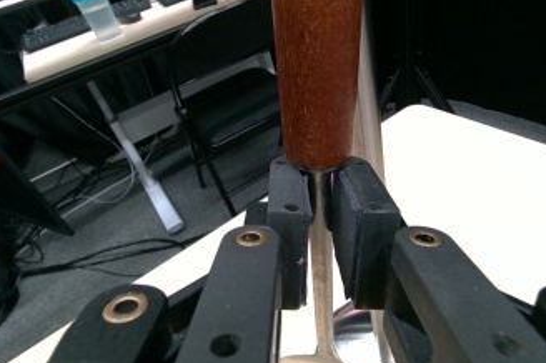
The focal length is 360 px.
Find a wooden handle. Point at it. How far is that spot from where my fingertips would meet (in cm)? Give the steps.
Where the fingertips would meet: pixel (325, 191), depth ~ 11.2 cm
Wooden handle: pixel (315, 9), depth ~ 7.6 cm
Forward = object depth - fingertip depth = 7.6 - 11.2 = -3.6 cm
Right of the fingertips ~ -0.5 cm
Down from the fingertips ~ -3.9 cm
Straight-line distance = sqrt(forward**2 + right**2 + down**2) = sqrt((-3.6)**2 + (-0.5)**2 + (-3.9)**2) = 5.3 cm
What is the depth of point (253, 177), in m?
1.545
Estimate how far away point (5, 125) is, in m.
1.546
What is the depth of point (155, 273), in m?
0.459
